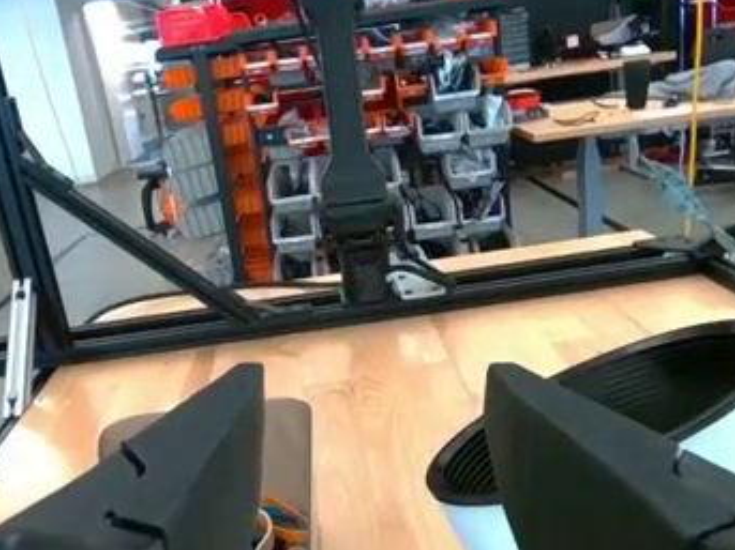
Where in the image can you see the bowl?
(635, 416)

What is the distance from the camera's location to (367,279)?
0.771 metres

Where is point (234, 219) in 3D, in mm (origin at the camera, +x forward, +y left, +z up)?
(2720, 535, 222)

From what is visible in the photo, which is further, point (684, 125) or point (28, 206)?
point (684, 125)

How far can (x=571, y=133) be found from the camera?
233.3cm

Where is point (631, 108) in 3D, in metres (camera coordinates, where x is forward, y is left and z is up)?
(2.573, -0.942, 0.604)

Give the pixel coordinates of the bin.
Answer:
(268,523)

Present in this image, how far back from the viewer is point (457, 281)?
0.813 m

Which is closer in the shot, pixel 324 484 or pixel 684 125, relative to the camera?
pixel 324 484

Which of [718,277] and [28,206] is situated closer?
[28,206]

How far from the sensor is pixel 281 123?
8.261 ft

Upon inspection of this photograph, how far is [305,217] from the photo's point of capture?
2501mm

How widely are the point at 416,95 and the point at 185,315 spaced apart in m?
1.711

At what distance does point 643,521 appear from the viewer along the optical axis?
67 mm

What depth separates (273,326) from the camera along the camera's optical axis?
76.0 centimetres

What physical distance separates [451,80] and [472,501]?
87.50 inches

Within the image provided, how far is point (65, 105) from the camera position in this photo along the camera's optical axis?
190.60 inches

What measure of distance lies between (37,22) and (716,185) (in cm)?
453.2

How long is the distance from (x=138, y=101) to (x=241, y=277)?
2.732m
